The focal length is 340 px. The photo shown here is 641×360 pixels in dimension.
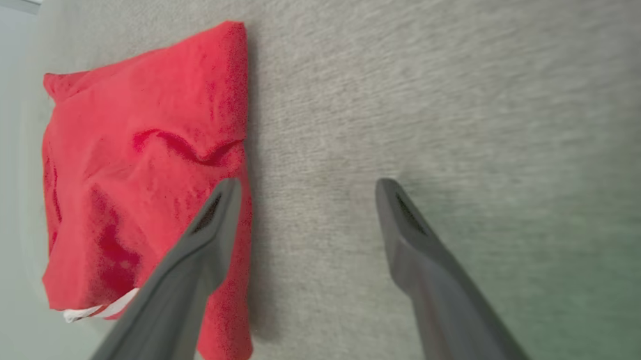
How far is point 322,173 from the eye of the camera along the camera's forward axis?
127 millimetres

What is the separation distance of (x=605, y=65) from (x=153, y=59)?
0.173 meters

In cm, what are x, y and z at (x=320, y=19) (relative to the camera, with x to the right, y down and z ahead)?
(0.0, -6.0, 12.4)

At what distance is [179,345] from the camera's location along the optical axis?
0.209 feet

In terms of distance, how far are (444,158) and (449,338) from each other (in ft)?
0.172

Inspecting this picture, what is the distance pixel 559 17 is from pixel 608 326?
0.076 m

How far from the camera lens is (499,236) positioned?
95mm

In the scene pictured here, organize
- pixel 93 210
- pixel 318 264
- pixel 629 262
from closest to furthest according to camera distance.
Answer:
pixel 629 262 < pixel 318 264 < pixel 93 210

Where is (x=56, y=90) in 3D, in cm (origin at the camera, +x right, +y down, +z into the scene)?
(-19.9, -6.7, 23.9)

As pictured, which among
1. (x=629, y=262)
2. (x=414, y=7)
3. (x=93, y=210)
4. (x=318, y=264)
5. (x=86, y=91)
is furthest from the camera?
(x=86, y=91)

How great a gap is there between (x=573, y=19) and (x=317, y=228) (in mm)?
98

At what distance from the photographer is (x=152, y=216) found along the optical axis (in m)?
0.145

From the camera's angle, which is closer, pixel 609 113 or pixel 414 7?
pixel 609 113

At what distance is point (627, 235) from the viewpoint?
0.079m

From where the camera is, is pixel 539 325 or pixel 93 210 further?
pixel 93 210

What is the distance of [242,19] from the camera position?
0.492 feet

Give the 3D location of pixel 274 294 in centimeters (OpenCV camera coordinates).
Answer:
(-2.0, 5.0, 14.9)

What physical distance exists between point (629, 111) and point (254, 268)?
0.139 metres

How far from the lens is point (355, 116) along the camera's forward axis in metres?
0.117

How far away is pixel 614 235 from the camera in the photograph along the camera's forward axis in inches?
3.16

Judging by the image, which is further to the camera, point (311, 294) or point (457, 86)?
point (311, 294)

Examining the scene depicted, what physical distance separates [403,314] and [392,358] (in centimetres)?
1.7

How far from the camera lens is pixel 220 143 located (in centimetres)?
13.9
